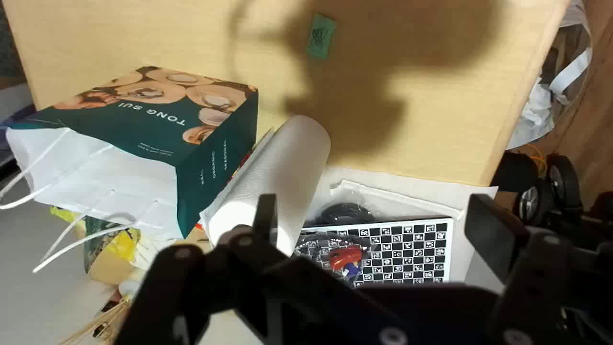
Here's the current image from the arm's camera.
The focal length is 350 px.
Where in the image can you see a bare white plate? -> I don't see the bare white plate anywhere in the frame.
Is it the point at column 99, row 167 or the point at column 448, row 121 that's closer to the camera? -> The point at column 99, row 167
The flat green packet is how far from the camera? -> 21.2 inches
